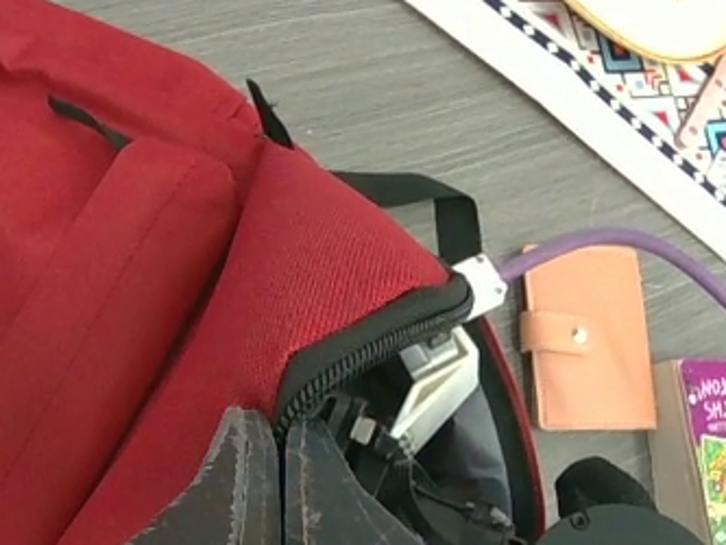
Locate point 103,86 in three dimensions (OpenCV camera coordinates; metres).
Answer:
(-0.112, -0.080, 0.367)

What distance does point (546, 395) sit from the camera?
1.528 feet

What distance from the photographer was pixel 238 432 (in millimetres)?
129

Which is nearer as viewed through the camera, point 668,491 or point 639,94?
point 668,491

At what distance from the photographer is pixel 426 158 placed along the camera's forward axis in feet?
1.634

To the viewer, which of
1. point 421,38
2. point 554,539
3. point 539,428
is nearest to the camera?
point 554,539

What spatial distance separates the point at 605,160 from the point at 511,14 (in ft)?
0.352

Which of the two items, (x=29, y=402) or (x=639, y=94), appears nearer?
(x=29, y=402)

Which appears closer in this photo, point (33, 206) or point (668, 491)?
point (33, 206)

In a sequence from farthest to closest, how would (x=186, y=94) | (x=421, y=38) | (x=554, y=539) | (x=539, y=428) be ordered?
(x=421, y=38), (x=539, y=428), (x=186, y=94), (x=554, y=539)

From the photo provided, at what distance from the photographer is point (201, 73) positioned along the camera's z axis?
38.4 cm

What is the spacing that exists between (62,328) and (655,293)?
359mm

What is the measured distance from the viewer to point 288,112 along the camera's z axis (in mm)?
474

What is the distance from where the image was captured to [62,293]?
33.1 cm

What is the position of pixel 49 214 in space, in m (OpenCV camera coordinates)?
(-0.130, -0.024, 0.346)

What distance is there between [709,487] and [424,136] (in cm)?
24.9

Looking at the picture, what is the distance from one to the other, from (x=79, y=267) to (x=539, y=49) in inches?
13.19

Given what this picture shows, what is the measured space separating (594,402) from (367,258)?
0.969 ft

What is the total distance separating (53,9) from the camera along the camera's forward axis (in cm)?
37.6

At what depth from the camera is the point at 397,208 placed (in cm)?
48.2

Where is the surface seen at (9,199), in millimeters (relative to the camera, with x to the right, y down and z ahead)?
(-144, -30, 342)

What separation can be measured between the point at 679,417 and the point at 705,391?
2.3 cm

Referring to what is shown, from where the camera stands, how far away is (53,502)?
0.313 meters
